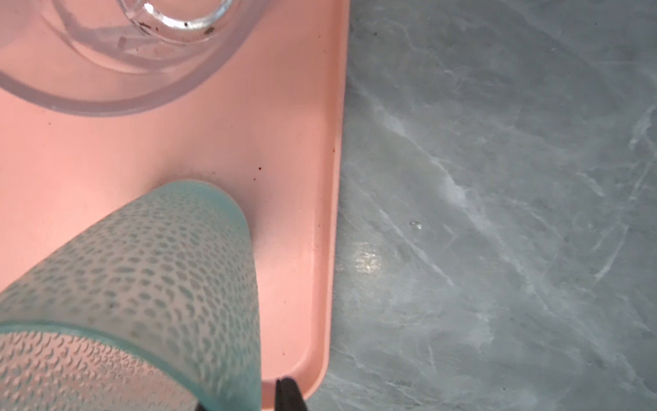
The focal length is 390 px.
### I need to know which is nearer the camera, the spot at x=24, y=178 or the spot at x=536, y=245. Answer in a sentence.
The spot at x=24, y=178 is closest.

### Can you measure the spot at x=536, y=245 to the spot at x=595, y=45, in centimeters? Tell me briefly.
Best guess: 8.3 centimetres.

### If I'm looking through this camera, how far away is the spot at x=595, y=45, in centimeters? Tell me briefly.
17.8 centimetres.

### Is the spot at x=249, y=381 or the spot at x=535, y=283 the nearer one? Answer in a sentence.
The nearer one is the spot at x=249, y=381.

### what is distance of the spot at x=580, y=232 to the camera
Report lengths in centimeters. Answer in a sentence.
The spot at x=580, y=232 sits about 20.6 centimetres away.

